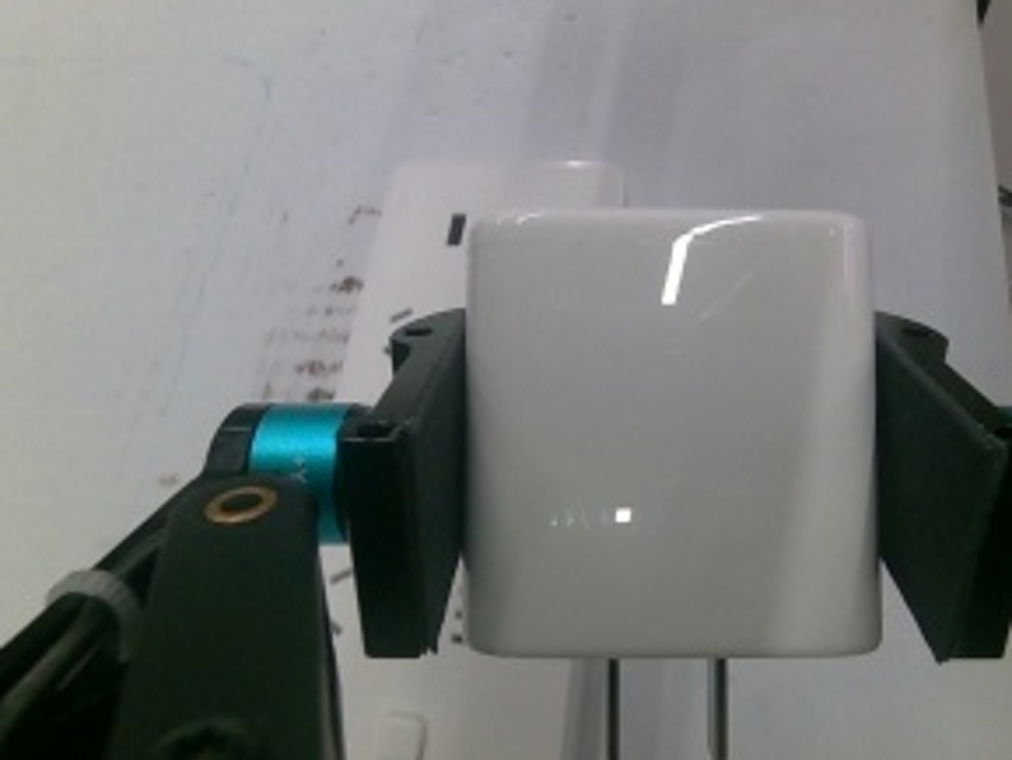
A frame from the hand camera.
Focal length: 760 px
The real-world distance between the white charger block near [670, 341] and the white power strip near [460, 716] is approximately 15cm.
The white charger block near [670, 341] is at a depth of 9cm.
From the image, the width of the white charger block near [670, 341] is estimated at 5cm.
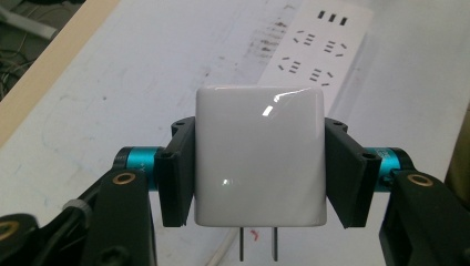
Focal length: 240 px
The real-world distance between the white charger block near [259, 123] and the white power strip near [314, 55] is approximately 22cm.
The white power strip near [314, 55] is at a depth of 28cm.
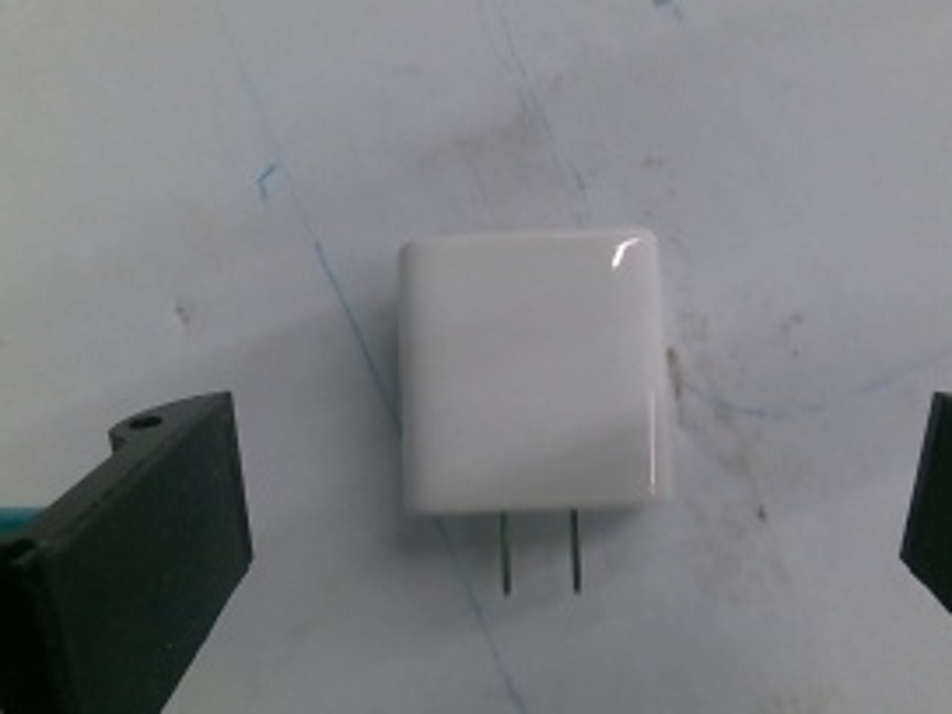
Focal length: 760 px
The white charger block near [530, 306] is at a depth of 13cm.
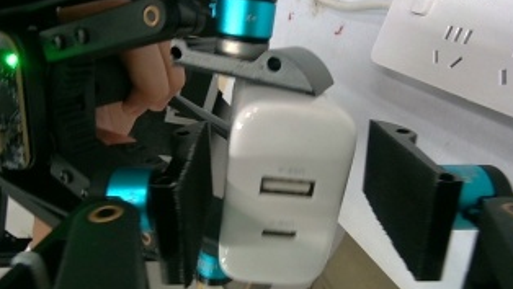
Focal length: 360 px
The white power strip near [489, 33] is at a depth of 18cm.
